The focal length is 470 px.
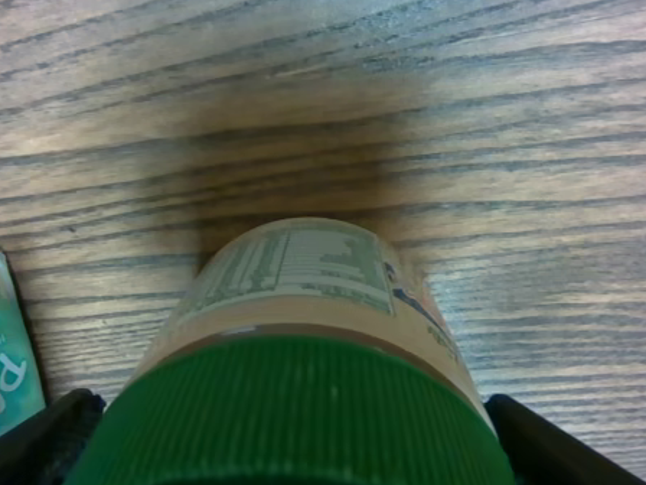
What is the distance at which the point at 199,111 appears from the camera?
11.3 centimetres

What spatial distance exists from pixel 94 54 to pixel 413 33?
75mm

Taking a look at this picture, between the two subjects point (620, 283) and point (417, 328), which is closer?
point (417, 328)

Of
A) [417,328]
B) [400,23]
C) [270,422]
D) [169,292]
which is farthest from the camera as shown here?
[169,292]

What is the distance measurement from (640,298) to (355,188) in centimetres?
8.3

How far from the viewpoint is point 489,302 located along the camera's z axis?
0.422ft

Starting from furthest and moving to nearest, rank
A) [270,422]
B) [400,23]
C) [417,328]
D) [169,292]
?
[169,292], [400,23], [417,328], [270,422]

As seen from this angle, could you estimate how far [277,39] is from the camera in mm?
108

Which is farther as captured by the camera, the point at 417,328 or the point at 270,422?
the point at 417,328

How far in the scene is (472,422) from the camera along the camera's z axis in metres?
0.07

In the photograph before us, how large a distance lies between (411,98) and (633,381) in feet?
0.34

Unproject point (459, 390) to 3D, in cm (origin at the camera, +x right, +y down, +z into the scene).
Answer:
(2.1, 2.2, 7.1)

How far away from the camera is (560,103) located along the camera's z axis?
11.2 cm

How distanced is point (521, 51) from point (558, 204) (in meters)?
0.04

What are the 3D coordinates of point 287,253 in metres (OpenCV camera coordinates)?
(-0.007, 0.002, 0.094)

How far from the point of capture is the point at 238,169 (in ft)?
0.39

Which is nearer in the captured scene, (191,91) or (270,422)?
(270,422)

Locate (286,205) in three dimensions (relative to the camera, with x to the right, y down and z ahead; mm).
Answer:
(-10, -9, 121)

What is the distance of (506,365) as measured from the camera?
0.442 feet

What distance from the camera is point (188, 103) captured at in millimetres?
113

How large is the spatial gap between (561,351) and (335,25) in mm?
106

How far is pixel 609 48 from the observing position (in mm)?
108
